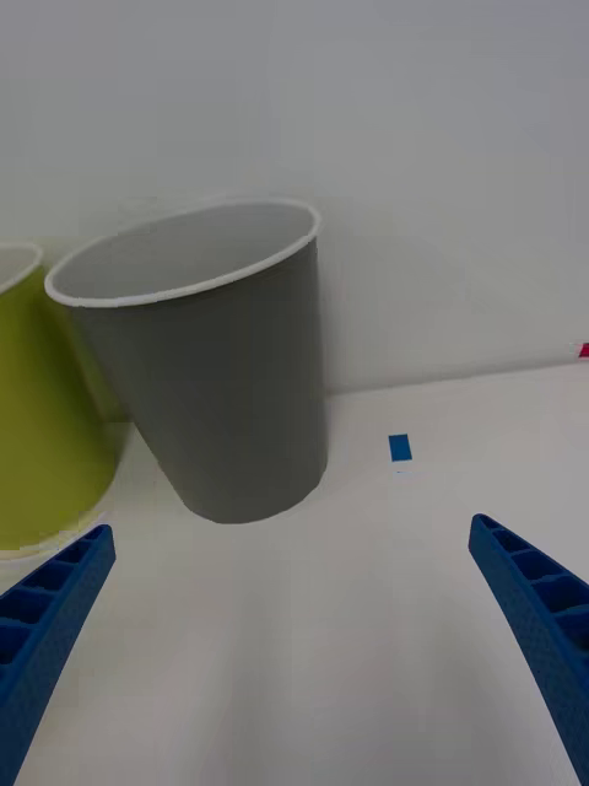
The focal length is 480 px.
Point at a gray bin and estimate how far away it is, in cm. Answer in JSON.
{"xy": [217, 342], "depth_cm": 30.8}
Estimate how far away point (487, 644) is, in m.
0.310
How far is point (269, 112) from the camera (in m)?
0.393
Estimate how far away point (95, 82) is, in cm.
37.4
